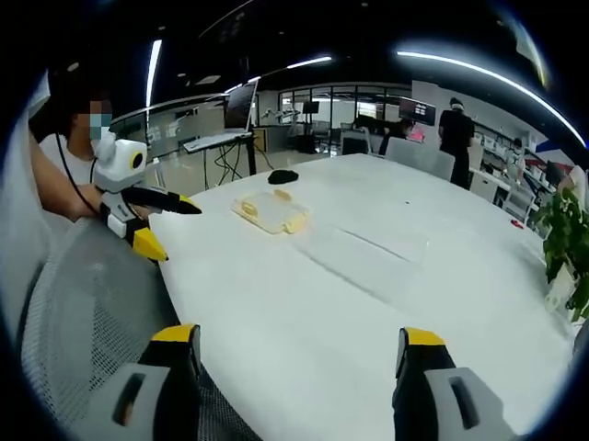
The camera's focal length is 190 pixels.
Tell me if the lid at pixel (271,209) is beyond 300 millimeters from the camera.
yep
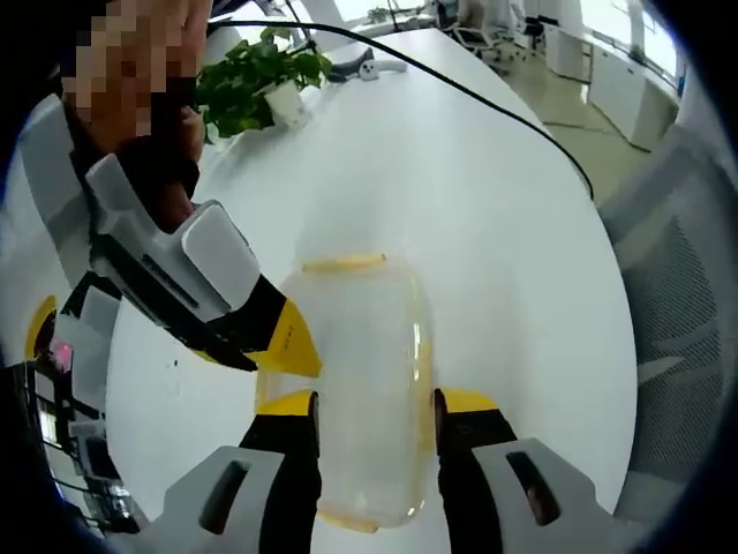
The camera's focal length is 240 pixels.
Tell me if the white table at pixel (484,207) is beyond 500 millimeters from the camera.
nope
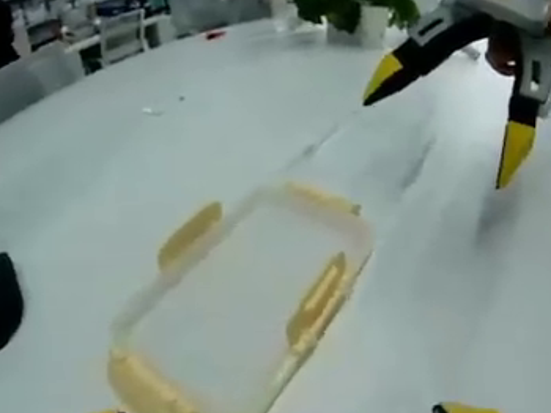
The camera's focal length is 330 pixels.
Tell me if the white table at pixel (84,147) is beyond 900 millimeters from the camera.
nope
